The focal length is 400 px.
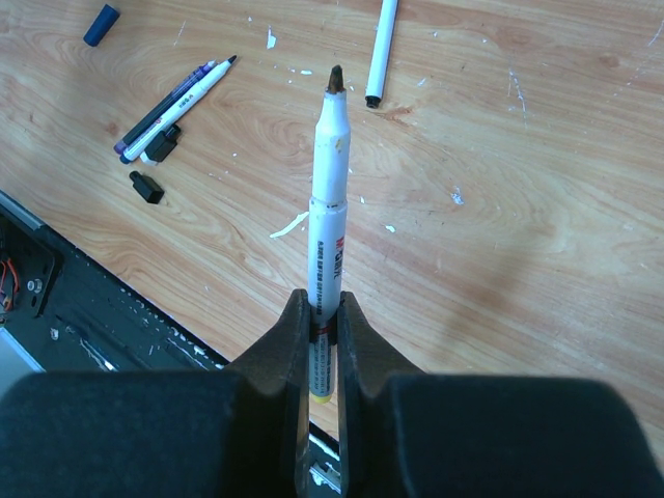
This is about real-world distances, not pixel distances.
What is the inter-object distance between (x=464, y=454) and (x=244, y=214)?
27.8 cm

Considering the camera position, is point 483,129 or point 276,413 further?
point 483,129

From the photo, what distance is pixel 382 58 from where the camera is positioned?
247 mm

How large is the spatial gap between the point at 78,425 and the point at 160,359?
326 millimetres

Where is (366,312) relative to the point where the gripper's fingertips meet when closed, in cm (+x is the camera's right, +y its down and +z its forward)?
(3.0, 2.2, 10.3)

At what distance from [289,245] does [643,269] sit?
19.9 centimetres

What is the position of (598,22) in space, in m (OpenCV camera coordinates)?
(0.138, -0.115, 0.205)

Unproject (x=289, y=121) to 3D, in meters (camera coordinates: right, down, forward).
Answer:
(-0.027, -0.087, 0.282)

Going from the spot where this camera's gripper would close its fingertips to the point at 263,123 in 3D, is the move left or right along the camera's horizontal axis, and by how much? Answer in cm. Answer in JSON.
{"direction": "left", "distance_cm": 4.1}

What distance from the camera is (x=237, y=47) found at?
0.999 ft

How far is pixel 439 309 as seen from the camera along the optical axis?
0.234 meters

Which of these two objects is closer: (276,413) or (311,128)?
(276,413)

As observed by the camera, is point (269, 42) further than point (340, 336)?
Yes

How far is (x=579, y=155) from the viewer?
0.678 ft

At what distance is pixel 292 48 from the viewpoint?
0.930 feet

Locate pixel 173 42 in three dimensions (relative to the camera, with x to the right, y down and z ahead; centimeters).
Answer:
(-13.0, -17.0, 33.3)

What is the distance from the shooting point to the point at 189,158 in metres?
0.321

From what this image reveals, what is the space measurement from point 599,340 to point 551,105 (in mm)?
124

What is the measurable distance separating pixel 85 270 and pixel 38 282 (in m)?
0.057

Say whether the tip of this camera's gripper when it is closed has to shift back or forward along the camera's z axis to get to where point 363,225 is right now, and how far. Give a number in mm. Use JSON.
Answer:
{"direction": "forward", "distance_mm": 106}

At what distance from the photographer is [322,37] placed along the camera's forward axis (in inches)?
10.77

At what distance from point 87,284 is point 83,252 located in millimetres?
32

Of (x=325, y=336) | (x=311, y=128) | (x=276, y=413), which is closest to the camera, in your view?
(x=276, y=413)

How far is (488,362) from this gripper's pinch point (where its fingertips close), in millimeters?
127

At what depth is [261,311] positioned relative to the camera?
0.285 meters

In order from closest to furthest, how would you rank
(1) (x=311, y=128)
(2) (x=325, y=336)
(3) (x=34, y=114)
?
1. (2) (x=325, y=336)
2. (1) (x=311, y=128)
3. (3) (x=34, y=114)

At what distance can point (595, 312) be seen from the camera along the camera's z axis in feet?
0.659
